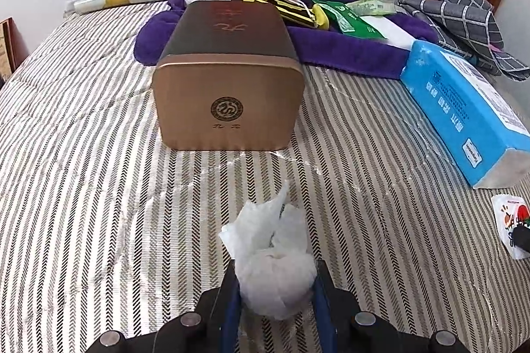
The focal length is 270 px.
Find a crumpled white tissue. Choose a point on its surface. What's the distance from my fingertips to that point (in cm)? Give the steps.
Where the fingertips would meet: pixel (276, 269), depth ≈ 13.1 cm
Crumpled white tissue: pixel (272, 263), depth ≈ 10.2 cm
Ahead = object depth - fingertip depth = 10.2 - 13.1 = -2.9 cm
Right of the fingertips ≈ -0.1 cm
Down from the fingertips ≈ -1.0 cm
Total distance = √(ahead² + right² + down²) = √((-2.9)² + (-0.1)² + (-1.0)²) = 3.1 cm
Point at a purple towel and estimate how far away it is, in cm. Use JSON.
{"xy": [342, 47], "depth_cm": 22.9}
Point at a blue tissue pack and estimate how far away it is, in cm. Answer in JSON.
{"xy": [465, 113], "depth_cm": 18.2}
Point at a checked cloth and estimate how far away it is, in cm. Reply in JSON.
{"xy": [457, 8], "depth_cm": 28.3}
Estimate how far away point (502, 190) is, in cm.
20.4
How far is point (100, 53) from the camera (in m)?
0.226
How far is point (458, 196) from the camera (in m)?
0.185
